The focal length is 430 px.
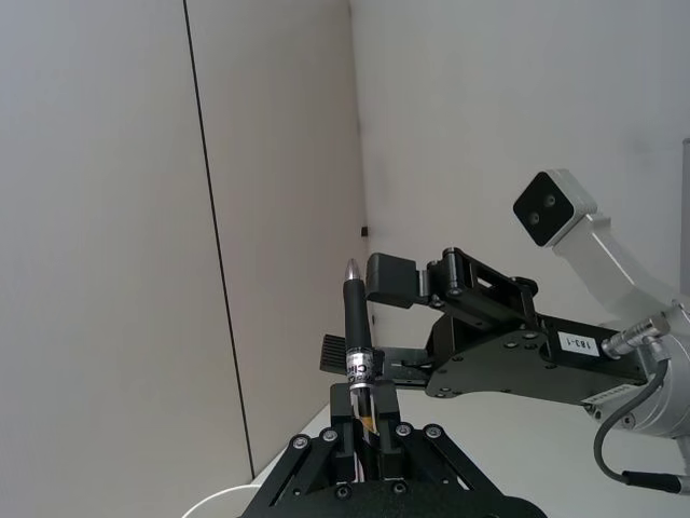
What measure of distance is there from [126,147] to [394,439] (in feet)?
1.113

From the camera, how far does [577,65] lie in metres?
0.630

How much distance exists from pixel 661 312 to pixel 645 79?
51.0 cm

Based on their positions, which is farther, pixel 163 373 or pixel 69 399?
pixel 163 373

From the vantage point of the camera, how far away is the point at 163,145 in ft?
1.320

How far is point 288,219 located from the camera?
58.8 centimetres

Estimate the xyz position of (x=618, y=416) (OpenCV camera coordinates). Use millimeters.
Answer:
(133, 80, 205)

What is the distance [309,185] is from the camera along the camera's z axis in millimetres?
635

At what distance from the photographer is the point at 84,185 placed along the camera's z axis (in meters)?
0.334

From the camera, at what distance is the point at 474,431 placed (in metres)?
0.580

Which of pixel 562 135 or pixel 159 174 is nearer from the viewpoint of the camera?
pixel 159 174

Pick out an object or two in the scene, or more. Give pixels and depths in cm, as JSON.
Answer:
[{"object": "pen", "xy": [356, 336], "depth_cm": 18.0}]

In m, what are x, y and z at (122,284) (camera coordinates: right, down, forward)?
(-0.192, 0.027, 0.362)

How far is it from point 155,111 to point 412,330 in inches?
23.56

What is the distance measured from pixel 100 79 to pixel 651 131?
699 millimetres

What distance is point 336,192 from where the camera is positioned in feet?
2.334

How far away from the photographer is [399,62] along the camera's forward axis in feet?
2.386

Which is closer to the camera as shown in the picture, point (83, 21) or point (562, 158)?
point (83, 21)
